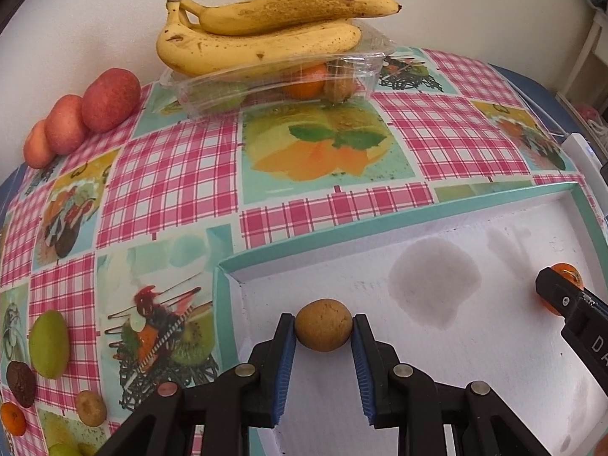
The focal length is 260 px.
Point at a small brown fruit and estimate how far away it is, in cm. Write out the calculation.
Location: (324, 324)
Edge pixels: (294, 325), (352, 325)
Size in the image = 352 - 294 = 58 px
Actual size ≈ 2.5 cm
Distance = focal length · actual size / size in the image = 260 · 2.5 / 58 = 11.2 cm
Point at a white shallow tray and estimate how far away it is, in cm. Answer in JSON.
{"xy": [441, 278], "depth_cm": 13.7}
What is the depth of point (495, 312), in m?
0.129
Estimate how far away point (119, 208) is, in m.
0.153
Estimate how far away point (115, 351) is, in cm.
12.0
